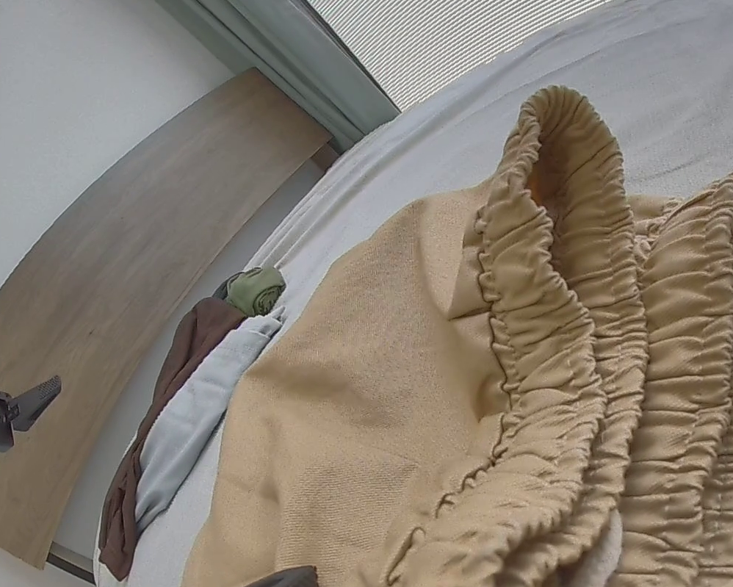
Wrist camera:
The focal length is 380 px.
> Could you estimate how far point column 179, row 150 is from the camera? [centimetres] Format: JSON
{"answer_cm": 112.9}
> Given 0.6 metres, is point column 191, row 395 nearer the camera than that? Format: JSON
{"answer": true}
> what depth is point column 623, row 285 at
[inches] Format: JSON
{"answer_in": 2.9}
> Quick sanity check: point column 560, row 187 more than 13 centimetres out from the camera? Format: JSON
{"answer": false}
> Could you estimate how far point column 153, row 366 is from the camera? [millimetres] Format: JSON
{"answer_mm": 935}
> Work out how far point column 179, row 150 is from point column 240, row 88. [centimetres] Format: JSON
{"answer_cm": 33.6}
